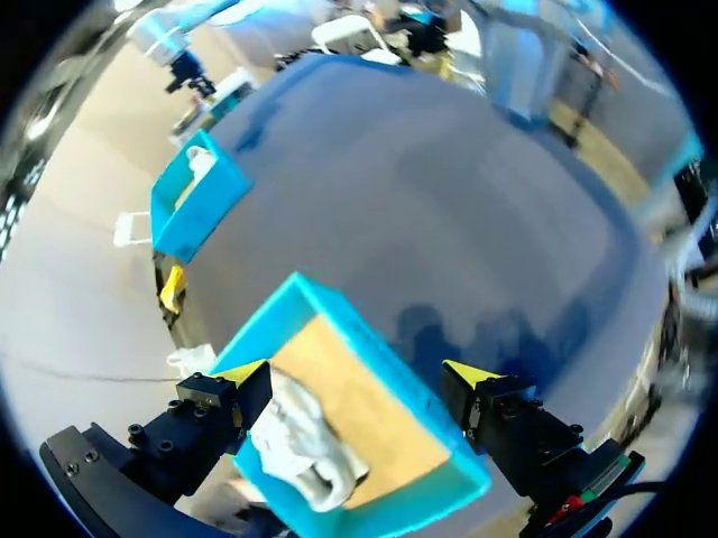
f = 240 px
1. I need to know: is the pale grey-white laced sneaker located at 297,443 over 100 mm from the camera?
Yes
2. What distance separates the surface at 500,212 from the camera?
~366 mm
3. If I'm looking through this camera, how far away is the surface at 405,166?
~447 mm
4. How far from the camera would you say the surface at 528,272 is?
~327 mm
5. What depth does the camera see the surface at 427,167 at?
~431 mm
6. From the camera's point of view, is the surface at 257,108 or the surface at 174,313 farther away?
The surface at 174,313
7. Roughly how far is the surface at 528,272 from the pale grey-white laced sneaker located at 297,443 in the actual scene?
~457 mm
